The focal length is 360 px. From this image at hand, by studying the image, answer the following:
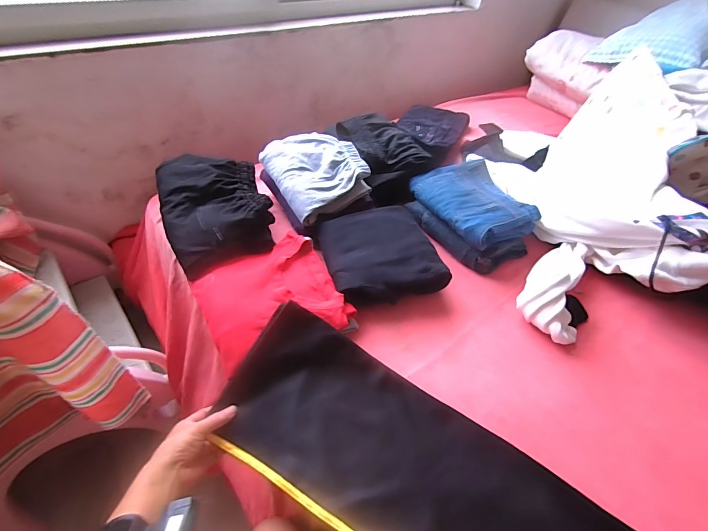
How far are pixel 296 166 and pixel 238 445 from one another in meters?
0.529

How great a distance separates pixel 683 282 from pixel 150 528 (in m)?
0.888

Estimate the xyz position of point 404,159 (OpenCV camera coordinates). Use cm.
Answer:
(11.8, -24.9, 85.4)

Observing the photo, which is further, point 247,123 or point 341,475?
point 247,123

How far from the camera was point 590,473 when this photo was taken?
19.73 inches

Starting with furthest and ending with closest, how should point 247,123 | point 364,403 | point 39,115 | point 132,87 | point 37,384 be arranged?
point 247,123 → point 132,87 → point 39,115 → point 37,384 → point 364,403

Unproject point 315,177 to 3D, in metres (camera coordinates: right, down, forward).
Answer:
(-0.080, -0.184, 0.757)

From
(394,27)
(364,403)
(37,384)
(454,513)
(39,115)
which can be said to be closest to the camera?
(454,513)

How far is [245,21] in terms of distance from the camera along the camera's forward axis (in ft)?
3.152

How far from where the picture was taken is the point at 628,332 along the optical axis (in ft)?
2.241

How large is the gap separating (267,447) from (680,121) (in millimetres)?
1043

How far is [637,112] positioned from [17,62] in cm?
134.4

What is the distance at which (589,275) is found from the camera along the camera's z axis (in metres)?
0.756

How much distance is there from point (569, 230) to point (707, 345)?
1.037 feet

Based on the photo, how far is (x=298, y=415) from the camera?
515 millimetres

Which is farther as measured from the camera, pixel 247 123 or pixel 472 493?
pixel 247 123

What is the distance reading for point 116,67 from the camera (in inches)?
31.45

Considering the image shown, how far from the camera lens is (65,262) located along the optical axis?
0.875m

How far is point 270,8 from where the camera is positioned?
0.967 m

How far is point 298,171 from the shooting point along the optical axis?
0.761 metres

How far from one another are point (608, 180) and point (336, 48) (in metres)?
0.809

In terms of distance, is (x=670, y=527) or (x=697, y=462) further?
(x=697, y=462)

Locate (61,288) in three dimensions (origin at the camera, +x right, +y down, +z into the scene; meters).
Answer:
(-0.632, 0.049, 0.782)
